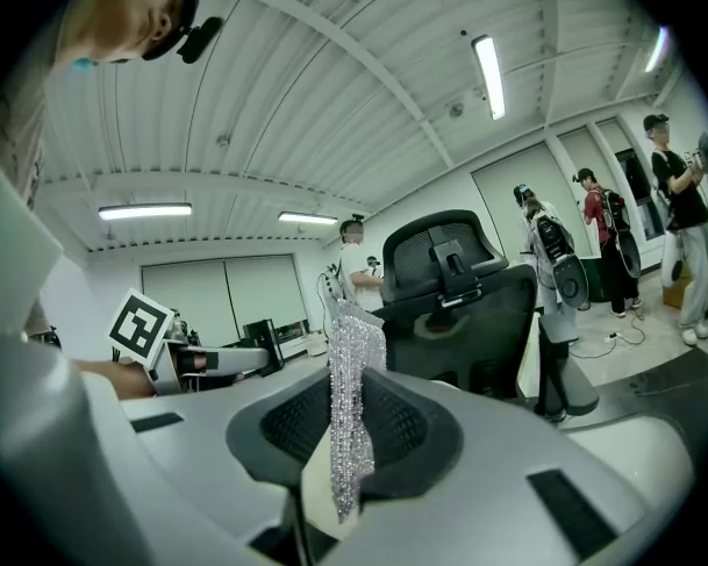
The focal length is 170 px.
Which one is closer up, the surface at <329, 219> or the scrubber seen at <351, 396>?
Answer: Closer: the scrubber seen at <351, 396>
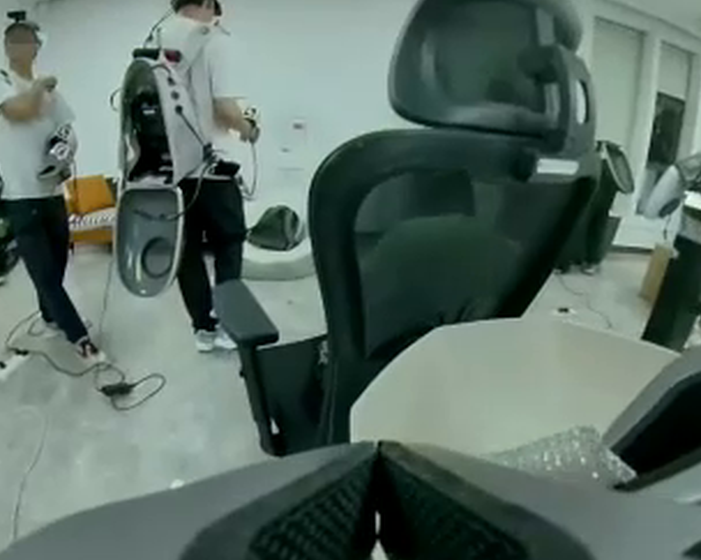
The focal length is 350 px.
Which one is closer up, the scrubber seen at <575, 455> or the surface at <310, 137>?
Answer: Closer: the scrubber seen at <575, 455>
